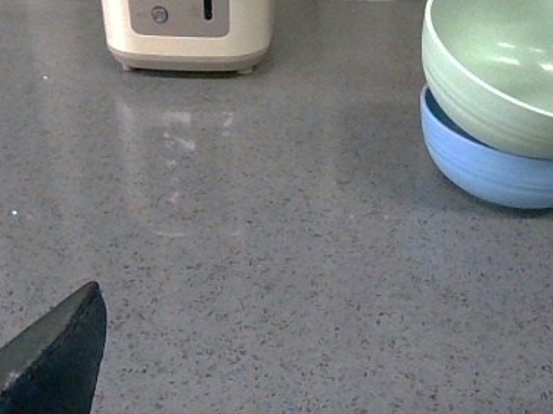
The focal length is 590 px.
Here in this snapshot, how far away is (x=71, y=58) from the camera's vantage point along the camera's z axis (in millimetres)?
579

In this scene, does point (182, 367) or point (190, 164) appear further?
point (190, 164)

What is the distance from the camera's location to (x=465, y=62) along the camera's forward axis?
405mm

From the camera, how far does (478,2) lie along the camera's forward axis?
0.388 m

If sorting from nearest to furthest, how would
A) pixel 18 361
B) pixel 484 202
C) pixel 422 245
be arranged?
1. pixel 18 361
2. pixel 422 245
3. pixel 484 202

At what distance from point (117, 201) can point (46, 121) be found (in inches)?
5.34

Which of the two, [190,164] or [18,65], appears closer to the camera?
[190,164]

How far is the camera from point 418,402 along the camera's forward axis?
26.1 cm

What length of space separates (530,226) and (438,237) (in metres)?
0.063

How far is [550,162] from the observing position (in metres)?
0.324

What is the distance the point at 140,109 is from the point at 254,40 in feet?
0.390

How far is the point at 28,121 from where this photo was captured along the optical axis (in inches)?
18.46

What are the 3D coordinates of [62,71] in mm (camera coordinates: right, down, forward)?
(-201, -128, 551)

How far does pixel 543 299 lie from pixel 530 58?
0.181 metres

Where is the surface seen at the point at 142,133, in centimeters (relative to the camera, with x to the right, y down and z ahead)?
(-10.4, -5.7, 45.6)

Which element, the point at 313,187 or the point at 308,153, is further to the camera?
the point at 308,153

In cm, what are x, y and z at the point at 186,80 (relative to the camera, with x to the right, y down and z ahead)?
(-8.3, -11.7, 53.9)

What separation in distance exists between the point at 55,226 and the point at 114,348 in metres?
0.109

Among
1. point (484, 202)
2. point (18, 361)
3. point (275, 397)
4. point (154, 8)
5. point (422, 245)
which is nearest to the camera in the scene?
point (18, 361)

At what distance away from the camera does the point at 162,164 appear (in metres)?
0.418

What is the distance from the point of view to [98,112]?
483mm

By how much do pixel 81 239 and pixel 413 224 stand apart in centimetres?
20.0

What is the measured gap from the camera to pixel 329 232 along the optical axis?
35.9cm
